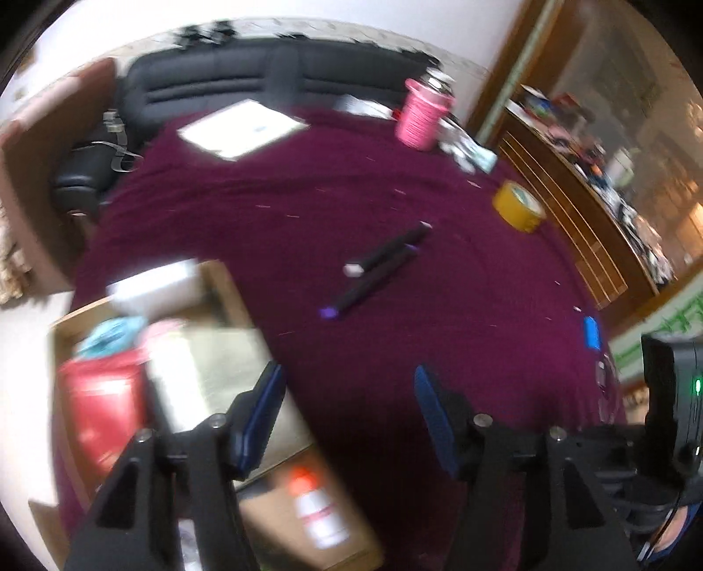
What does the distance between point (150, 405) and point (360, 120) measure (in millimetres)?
640

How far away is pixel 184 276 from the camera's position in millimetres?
171

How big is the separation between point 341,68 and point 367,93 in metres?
0.205

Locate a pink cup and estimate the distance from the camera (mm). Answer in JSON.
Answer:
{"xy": [419, 117], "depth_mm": 452}

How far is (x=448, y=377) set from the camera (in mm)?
265

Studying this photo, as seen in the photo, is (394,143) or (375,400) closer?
(375,400)

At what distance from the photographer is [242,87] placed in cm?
92.3

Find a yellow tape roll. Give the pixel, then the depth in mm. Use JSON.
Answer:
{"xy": [518, 207], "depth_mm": 431}

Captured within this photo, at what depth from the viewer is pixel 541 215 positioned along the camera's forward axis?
0.427 meters

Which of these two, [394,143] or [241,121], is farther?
[394,143]

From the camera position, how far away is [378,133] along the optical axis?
511 millimetres

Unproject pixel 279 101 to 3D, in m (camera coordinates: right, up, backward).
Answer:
(-0.349, 0.949, -1.030)

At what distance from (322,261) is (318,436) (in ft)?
0.613

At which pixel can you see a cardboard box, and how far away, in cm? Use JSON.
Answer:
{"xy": [228, 290], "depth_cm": 22.0}

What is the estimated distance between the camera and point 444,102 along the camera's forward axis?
41.1 centimetres

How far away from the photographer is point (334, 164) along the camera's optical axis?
0.411 m

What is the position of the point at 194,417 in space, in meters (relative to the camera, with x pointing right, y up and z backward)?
(-0.086, -0.067, -0.120)

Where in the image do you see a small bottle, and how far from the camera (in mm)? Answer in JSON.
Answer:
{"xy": [316, 505], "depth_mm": 155}

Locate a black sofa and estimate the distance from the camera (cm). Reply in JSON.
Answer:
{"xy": [263, 75], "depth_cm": 92.0}

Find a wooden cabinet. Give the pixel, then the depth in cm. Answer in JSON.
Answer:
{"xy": [571, 207], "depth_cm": 79.3}

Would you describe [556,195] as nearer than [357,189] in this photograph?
No

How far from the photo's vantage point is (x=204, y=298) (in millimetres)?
238
